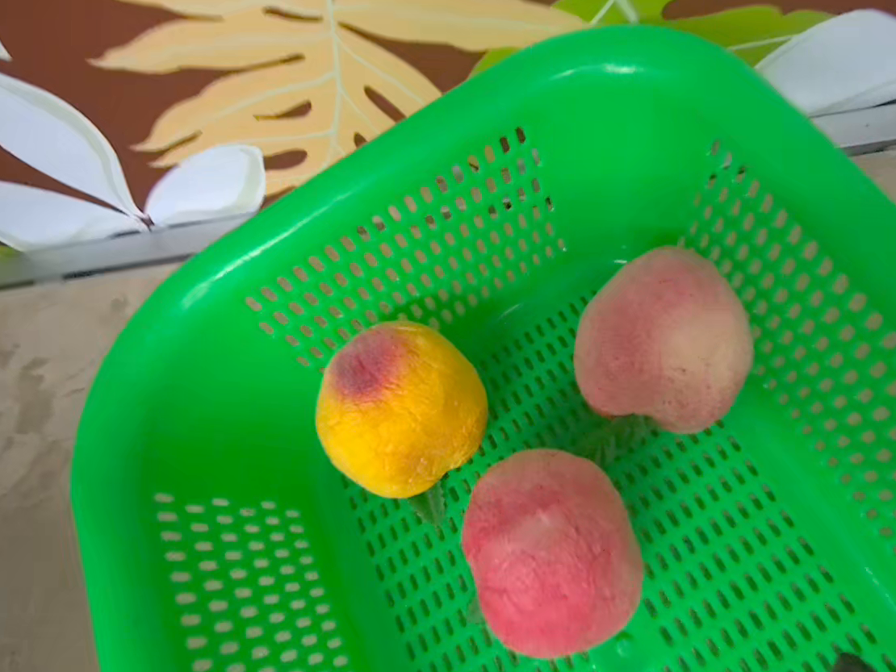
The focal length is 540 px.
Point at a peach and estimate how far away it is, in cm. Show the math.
Pixel: (548, 539)
Endpoints: (473, 575), (631, 528)
Span in the image = √((631 - 473)² + (575 - 528)²) = 165 px
Real span ≈ 5.6 cm
Depth = focal length · real span / span in the image = 540 · 5.6 / 165 = 18.3 cm
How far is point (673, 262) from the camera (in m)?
0.202
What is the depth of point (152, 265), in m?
0.349
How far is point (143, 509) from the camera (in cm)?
18.9
